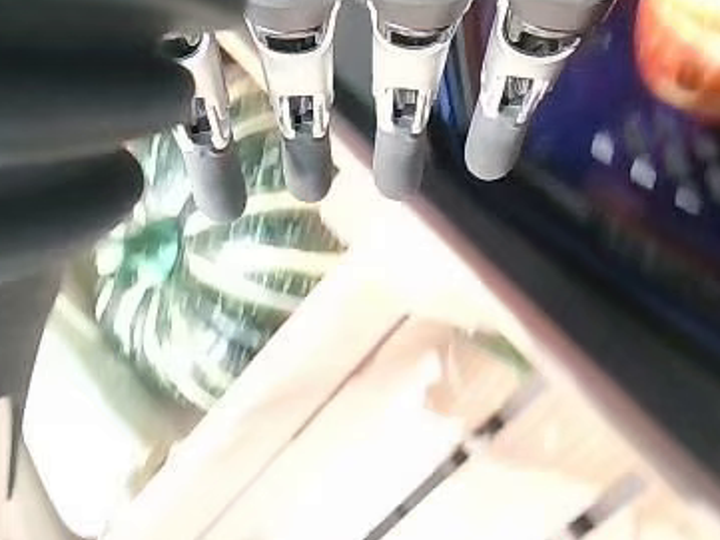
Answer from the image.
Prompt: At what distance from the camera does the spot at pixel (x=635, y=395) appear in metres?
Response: 0.156 m

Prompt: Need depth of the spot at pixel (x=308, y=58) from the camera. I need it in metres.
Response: 0.144 m

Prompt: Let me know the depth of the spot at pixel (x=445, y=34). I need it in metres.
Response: 0.142 m

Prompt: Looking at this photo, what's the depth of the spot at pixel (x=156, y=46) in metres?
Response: 0.057 m

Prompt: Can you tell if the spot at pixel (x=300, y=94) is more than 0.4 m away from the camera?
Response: No

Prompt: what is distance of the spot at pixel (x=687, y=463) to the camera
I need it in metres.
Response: 0.134 m

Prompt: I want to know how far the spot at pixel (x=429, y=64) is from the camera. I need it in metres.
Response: 0.149 m

